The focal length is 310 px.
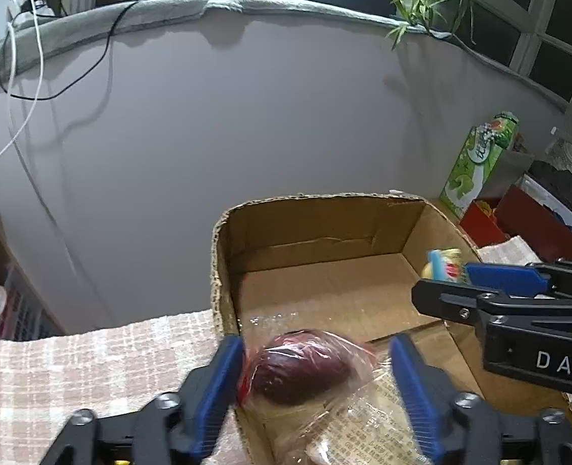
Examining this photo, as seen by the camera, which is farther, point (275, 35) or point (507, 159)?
point (507, 159)

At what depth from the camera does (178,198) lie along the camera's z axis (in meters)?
0.567

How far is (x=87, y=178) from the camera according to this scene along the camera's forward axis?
0.474 meters

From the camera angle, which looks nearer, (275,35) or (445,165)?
(275,35)

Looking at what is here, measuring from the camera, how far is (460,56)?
508 mm

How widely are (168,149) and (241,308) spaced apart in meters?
0.394

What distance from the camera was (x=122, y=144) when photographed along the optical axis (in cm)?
46.2

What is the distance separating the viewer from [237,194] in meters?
0.604

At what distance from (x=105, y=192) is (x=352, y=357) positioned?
536 mm

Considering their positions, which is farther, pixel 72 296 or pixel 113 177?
pixel 72 296

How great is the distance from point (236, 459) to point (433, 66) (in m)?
0.685

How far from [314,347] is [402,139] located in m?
0.605

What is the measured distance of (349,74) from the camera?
1.632 feet

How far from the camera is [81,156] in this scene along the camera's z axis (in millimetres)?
445

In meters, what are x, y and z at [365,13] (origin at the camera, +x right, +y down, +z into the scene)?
(0.124, -0.385, 0.429)

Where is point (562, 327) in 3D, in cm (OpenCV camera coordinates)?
(8.0, 2.6, 6.0)

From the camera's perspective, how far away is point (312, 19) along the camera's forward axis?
41.4 cm
